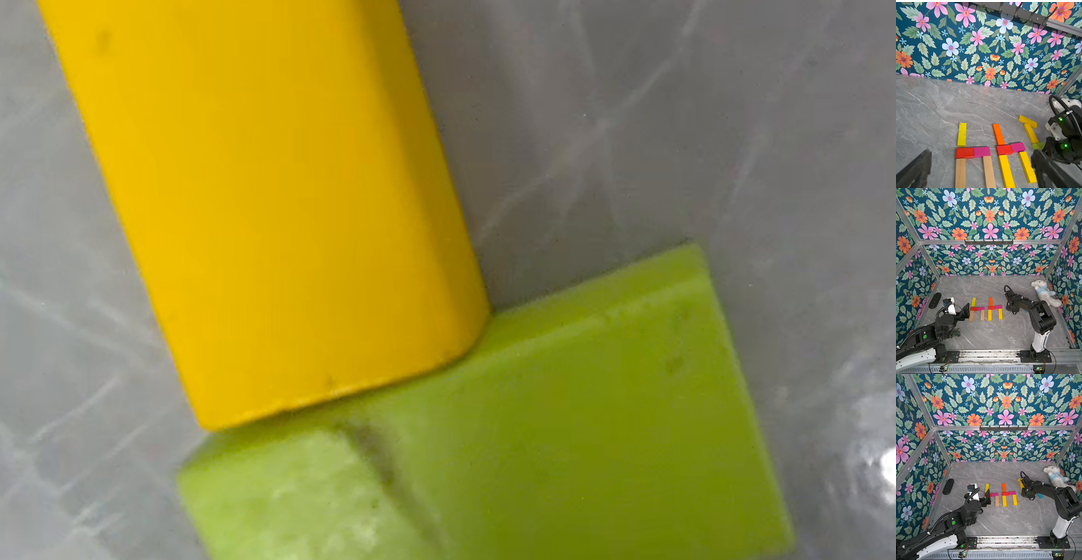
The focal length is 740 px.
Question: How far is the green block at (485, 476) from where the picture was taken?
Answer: The camera is 3 in from the green block at (485, 476).

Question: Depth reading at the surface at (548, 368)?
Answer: 3 in, roughly.

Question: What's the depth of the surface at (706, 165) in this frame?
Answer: Close to 3 in.

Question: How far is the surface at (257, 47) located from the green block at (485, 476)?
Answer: It's about 2 in.

